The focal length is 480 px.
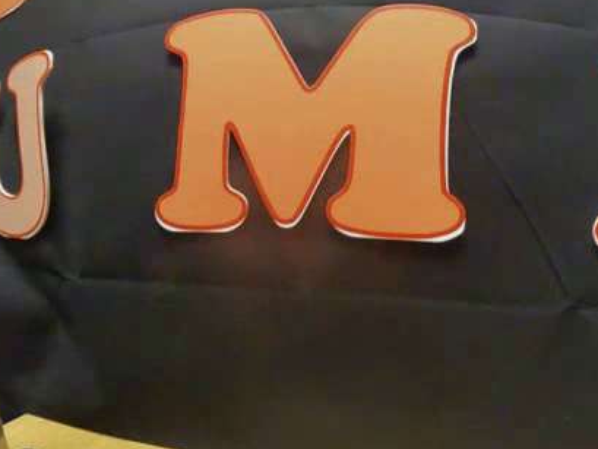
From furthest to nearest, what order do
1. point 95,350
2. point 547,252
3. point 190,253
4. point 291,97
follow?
point 95,350
point 190,253
point 291,97
point 547,252

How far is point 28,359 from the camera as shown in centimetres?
64.6

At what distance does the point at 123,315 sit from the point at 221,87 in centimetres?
35.1

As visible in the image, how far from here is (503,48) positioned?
45.6cm

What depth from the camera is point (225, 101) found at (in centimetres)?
52.4

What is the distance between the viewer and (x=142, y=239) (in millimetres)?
568

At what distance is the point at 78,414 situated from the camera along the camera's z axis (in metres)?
0.656

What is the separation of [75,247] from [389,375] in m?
0.460

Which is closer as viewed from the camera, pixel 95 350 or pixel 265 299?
pixel 265 299

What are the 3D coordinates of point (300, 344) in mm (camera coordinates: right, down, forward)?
(0, 159, 533)

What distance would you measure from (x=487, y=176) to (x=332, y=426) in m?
0.396

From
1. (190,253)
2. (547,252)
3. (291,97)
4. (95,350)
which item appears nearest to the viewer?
(547,252)

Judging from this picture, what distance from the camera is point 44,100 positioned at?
601 millimetres

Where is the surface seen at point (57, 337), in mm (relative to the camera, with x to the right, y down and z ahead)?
(-380, 174, 637)

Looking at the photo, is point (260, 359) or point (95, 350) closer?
point (260, 359)

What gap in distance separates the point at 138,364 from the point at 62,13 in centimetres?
62.5

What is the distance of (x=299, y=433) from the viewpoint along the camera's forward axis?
0.560 meters

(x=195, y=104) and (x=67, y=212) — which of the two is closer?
(x=195, y=104)

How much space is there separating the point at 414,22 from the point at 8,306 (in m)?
0.713

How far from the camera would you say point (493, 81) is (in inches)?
18.08

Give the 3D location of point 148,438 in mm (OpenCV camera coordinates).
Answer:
(-248, 358, 629)

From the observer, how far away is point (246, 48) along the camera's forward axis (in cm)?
51.9

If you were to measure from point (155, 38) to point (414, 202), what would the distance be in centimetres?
41.5
